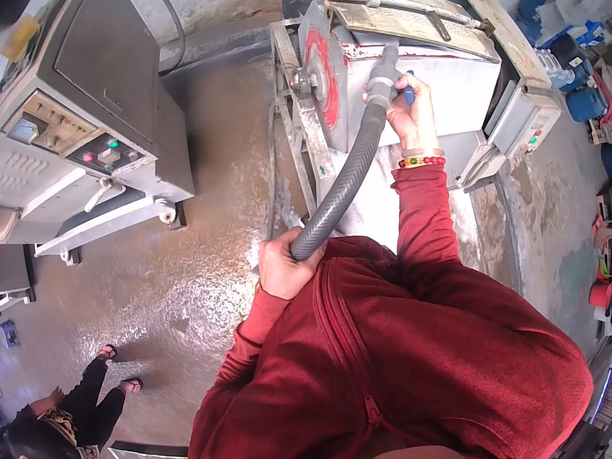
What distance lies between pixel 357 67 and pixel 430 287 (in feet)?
1.441

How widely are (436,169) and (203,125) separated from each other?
1464 mm

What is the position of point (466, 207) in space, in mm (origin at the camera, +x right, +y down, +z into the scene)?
(998, -139, 1397)

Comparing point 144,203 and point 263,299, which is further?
point 144,203

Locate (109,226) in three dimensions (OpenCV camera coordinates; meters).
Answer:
(-1.203, -0.020, 1.252)

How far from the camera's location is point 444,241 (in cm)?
31.0

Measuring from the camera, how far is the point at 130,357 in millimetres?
1278

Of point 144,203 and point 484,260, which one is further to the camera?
point 484,260

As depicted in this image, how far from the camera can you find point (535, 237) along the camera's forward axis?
1.319 meters

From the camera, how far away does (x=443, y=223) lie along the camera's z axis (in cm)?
31.4

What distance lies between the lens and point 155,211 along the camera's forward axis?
3.913 feet

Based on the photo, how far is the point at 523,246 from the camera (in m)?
1.406

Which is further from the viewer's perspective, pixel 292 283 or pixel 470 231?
pixel 470 231

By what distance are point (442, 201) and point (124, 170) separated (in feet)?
2.832

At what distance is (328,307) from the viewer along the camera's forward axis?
23.6 centimetres

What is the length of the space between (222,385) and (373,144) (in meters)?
0.380

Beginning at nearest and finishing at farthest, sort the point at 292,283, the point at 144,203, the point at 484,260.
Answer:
the point at 292,283, the point at 144,203, the point at 484,260

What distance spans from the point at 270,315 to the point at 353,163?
8.38 inches

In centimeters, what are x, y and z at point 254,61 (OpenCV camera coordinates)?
(-35.9, -112.4, 145.4)

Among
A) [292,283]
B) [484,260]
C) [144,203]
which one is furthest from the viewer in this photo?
[484,260]

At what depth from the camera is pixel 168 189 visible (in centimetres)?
98.3

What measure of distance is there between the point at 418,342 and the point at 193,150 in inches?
60.31

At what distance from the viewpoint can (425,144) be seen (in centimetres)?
31.0
